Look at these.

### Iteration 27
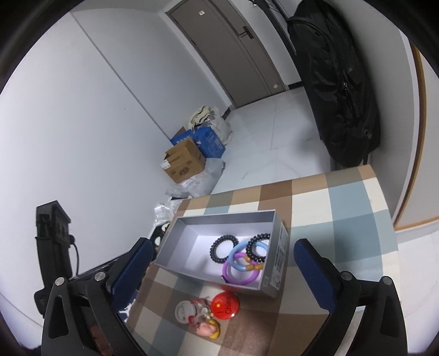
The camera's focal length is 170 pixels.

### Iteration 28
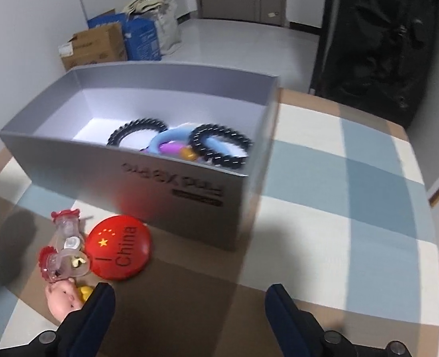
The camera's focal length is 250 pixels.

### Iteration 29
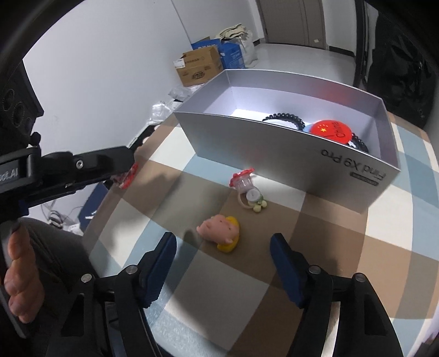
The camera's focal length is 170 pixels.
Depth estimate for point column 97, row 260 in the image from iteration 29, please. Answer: 15.0 cm
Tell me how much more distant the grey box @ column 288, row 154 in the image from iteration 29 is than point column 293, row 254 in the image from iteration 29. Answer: 2.7 cm
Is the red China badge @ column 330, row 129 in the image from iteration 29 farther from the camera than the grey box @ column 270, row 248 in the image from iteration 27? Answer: No
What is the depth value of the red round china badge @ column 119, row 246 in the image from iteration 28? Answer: 13.0 cm
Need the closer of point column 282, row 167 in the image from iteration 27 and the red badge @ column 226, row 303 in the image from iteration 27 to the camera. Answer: The red badge @ column 226, row 303 in the image from iteration 27
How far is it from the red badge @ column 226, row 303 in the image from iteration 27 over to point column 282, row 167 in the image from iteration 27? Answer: 92.1 cm
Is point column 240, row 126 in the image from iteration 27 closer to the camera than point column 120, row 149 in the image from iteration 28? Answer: No
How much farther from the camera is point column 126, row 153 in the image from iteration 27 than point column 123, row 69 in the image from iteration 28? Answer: 84.2 cm
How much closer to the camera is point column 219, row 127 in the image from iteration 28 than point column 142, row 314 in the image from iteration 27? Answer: 5.2 cm
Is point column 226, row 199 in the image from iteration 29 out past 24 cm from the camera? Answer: No
